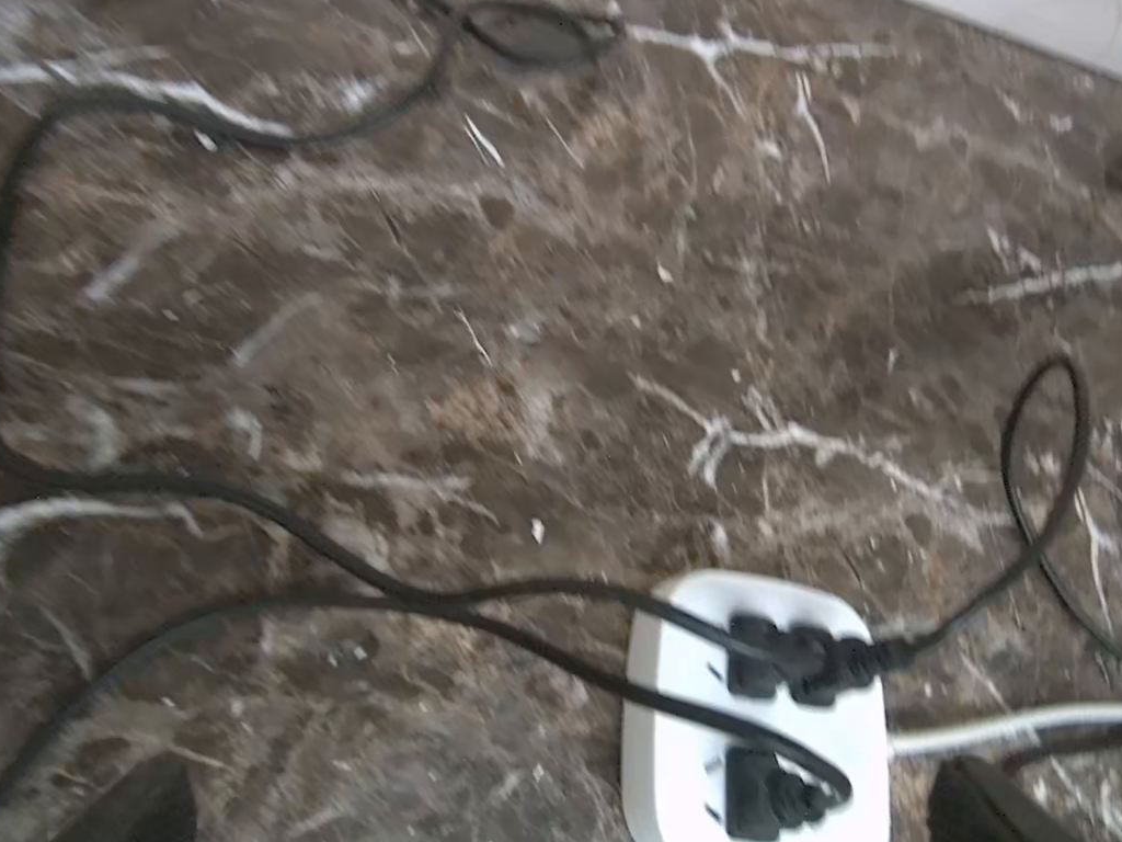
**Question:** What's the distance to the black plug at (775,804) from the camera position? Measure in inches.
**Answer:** 9.6 inches

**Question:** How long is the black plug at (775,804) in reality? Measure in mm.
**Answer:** 35 millimeters

